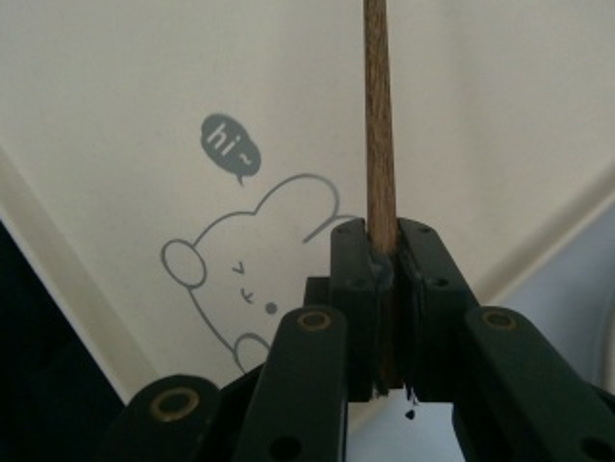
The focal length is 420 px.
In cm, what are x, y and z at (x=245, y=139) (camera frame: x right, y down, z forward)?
(-2.6, -3.8, 17.7)

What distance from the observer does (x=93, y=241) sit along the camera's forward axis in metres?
0.18

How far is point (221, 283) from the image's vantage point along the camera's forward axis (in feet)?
0.55

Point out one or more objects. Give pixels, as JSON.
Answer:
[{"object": "thin brown wooden chopstick", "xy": [379, 116]}]

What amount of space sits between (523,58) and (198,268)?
160 mm

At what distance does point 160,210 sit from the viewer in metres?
0.18

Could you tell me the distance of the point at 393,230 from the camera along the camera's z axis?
0.10 metres

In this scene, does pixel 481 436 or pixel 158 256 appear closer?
pixel 481 436

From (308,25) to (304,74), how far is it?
0.076ft

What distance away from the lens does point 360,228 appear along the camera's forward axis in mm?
108

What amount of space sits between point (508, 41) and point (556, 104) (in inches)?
1.35

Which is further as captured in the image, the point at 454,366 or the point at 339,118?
the point at 339,118

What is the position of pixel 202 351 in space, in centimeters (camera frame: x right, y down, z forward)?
(-4.0, 4.6, 16.3)

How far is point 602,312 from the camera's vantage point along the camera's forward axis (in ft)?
0.49

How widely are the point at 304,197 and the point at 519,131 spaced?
0.09 m

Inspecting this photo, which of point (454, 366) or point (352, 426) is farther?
point (352, 426)

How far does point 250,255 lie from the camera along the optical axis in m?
0.17

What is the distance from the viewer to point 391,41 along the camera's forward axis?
0.18 m
